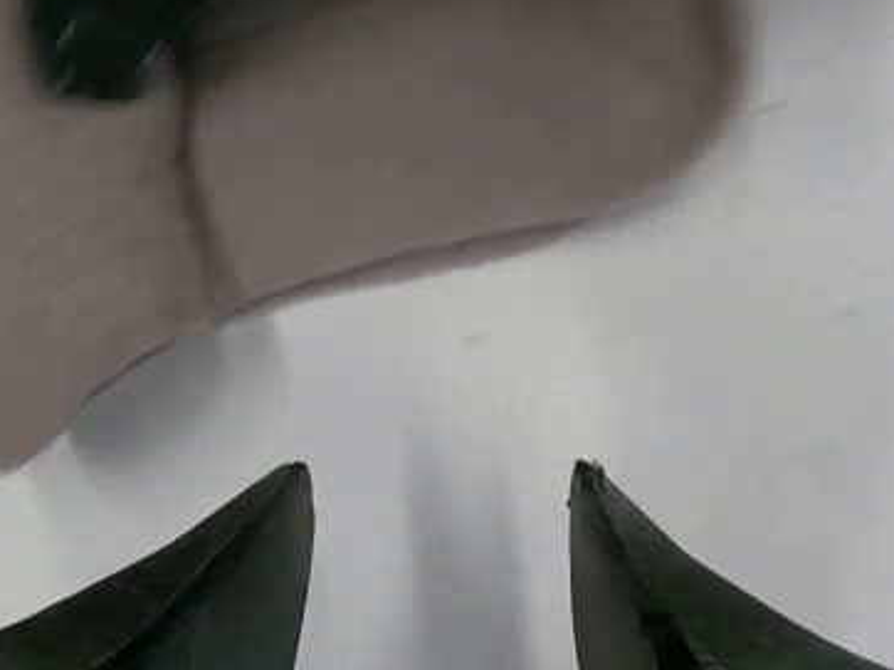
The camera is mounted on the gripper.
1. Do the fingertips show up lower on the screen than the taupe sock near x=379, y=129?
yes
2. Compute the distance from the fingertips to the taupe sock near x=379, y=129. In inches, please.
3.3
